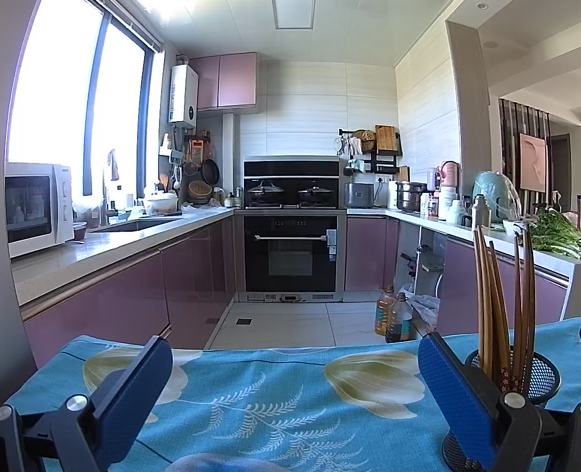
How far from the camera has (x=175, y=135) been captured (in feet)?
8.020

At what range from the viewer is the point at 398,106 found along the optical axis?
2.819 m

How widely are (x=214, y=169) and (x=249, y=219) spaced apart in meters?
0.778

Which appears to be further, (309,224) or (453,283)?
(309,224)

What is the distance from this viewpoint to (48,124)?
42.89 inches

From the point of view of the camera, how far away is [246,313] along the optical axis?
2.337 meters

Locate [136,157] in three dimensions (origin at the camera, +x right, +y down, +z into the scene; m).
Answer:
(-1.217, -0.630, 2.165)

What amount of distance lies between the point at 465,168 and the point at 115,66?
8.043ft

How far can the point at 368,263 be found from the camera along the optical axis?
2.516 metres

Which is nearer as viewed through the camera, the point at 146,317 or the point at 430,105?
the point at 146,317

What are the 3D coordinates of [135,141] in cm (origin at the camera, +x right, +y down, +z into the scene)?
(-121.8, -75.6, 212.2)

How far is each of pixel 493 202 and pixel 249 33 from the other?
222.8 cm

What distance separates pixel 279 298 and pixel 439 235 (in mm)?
1477

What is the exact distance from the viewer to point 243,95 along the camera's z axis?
259.4 cm

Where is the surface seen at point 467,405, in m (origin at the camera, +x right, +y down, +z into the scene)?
(0.051, 0.048, 0.067)

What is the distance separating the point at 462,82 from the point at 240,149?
2.098 m

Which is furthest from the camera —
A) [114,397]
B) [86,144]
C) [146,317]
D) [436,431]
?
[86,144]

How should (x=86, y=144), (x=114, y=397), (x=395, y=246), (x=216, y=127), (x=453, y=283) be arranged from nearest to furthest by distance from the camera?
1. (x=114, y=397)
2. (x=453, y=283)
3. (x=86, y=144)
4. (x=395, y=246)
5. (x=216, y=127)

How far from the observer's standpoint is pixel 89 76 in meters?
1.357

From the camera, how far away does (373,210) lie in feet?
8.057

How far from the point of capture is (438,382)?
0.086m

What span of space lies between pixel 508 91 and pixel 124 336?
4.057 meters

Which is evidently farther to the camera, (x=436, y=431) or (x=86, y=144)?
(x=86, y=144)
